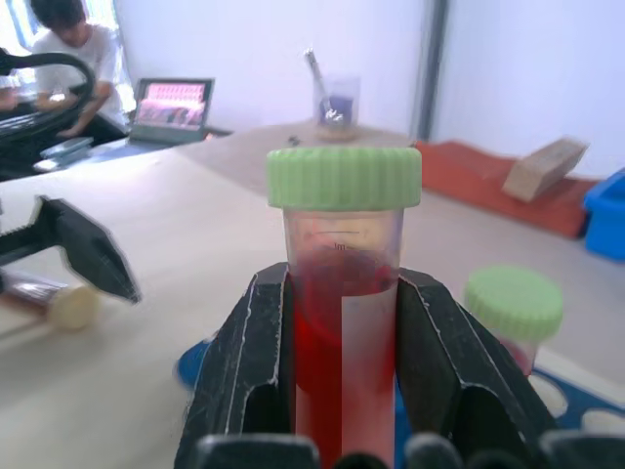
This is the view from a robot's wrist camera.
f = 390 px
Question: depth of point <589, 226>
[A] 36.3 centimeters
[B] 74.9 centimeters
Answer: A

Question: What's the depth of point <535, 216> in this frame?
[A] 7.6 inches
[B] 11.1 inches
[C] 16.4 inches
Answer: C

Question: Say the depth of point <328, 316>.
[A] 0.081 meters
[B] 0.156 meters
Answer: A

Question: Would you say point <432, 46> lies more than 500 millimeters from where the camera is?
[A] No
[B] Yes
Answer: B

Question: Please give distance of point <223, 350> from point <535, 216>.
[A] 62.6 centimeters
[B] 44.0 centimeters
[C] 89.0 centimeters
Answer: B

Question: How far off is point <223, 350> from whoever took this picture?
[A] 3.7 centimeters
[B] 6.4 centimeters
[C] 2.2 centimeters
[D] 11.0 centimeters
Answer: B

